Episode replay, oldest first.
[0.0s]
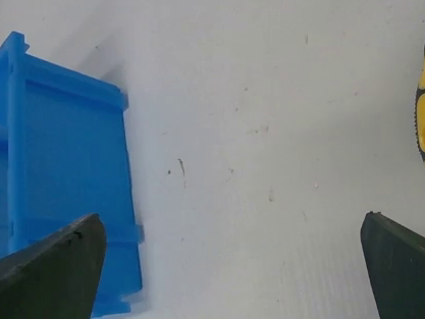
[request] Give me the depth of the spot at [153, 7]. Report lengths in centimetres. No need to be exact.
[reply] 43 cm
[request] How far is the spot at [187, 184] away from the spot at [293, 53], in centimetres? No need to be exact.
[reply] 13 cm
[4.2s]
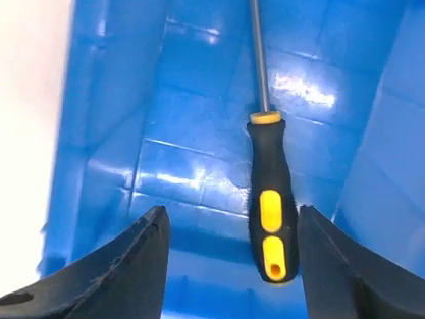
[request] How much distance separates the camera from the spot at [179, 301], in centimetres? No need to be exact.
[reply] 25 cm
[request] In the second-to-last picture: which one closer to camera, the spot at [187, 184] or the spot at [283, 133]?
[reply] the spot at [283, 133]
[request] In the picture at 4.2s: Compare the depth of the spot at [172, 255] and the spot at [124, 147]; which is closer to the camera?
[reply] the spot at [124, 147]
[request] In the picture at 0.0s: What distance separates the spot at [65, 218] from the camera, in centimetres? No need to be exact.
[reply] 35 cm
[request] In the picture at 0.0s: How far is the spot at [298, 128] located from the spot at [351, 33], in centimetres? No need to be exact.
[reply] 7 cm
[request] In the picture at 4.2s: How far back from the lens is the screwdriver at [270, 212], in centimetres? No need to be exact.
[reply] 25 cm
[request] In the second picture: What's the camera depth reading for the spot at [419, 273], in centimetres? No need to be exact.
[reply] 17 cm
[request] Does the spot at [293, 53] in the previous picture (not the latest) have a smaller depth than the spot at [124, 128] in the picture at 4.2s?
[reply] no
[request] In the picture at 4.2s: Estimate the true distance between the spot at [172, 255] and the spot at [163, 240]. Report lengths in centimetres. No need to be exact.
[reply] 14 cm
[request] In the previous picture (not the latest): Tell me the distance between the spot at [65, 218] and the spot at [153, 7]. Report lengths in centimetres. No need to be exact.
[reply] 22 cm
